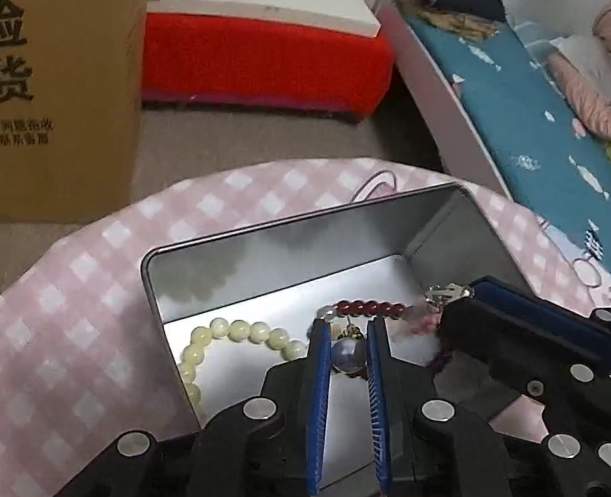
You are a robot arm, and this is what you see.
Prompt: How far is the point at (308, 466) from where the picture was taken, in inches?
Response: about 2.8 in

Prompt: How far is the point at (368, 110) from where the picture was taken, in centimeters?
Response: about 134.4 cm

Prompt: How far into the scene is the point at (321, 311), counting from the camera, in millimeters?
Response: about 201 mm

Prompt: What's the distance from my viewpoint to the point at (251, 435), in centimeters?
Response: about 7.5 cm

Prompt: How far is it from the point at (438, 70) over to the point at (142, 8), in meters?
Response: about 0.789 m

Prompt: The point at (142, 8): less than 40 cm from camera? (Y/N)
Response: N

